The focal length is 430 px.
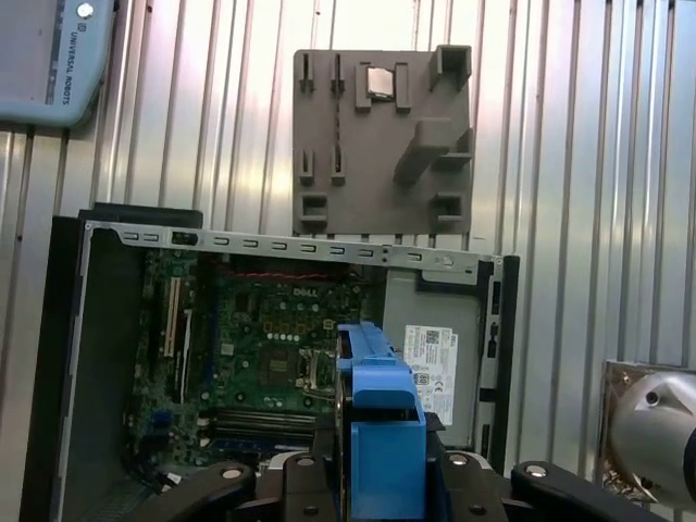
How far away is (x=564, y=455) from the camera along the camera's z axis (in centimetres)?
50.4

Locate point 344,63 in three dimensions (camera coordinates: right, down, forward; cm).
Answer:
(-0.2, -24.0, 50.4)

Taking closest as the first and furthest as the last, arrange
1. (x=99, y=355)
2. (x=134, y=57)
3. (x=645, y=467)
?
1. (x=99, y=355)
2. (x=645, y=467)
3. (x=134, y=57)

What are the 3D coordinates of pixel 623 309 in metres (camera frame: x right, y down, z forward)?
(0.333, 0.050, 0.512)

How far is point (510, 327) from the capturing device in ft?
1.10

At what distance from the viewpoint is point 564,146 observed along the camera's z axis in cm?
52.0

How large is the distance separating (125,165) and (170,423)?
30.0cm

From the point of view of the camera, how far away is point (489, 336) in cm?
33.8

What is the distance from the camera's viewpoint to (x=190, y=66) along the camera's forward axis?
50.9 cm

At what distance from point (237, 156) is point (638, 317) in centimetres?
51.7

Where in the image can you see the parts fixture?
(381, 140)

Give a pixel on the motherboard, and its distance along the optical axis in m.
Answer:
(271, 337), 0.476 m

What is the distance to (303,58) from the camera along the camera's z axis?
486 mm

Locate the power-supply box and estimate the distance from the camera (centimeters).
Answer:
[435, 315], 34.7 centimeters

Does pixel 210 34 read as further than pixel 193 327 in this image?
Yes

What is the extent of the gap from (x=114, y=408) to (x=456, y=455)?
0.41 metres

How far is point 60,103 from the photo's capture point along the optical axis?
1.527 ft

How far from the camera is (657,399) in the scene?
1.557ft

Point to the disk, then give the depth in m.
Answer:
[381,424], 0.122 m

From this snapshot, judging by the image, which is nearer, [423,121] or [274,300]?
[423,121]

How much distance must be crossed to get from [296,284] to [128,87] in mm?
309
